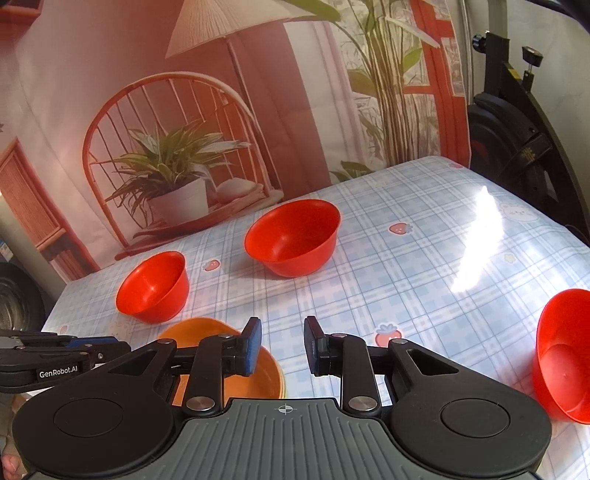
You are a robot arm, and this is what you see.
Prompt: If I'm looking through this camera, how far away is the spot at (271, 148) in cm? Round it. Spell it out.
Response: Fifty-five centimetres.

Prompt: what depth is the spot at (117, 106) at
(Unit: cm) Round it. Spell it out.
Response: Forty-two centimetres.

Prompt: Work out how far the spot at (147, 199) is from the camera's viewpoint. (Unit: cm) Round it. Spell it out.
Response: Fifty-seven centimetres.

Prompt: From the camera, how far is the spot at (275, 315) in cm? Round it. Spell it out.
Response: Thirty centimetres.

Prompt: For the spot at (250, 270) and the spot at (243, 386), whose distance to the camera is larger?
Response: The spot at (250, 270).

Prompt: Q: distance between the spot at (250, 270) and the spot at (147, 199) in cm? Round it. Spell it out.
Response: Thirty-six centimetres.

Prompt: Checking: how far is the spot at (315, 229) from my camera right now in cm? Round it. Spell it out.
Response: Thirty-six centimetres.

